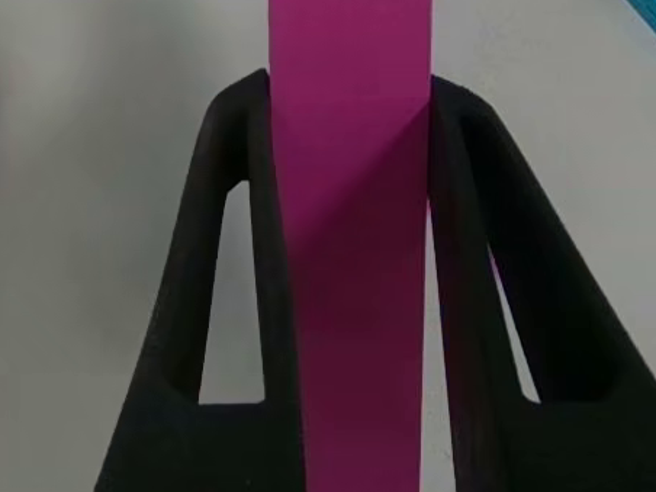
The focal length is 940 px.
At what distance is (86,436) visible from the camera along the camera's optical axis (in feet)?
0.553

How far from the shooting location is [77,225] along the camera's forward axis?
0.174 m

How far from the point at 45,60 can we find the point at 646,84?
136 mm

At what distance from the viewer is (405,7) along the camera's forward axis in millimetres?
110

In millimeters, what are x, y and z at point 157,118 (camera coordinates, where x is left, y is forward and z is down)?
(34, 183, -25)

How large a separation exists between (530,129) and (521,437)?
139 mm

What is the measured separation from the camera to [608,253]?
0.208m

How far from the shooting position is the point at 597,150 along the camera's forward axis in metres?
0.212

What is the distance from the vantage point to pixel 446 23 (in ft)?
0.677

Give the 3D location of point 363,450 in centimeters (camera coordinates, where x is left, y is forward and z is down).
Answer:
(-0.5, 13.1, 2.7)

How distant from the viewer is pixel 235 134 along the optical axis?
0.113 metres

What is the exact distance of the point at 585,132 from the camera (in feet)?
0.696

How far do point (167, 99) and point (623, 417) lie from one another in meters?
0.126

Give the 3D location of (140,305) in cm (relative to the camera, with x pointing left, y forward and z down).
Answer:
(3.5, 17.6, 1.1)

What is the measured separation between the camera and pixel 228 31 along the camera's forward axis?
0.191 meters
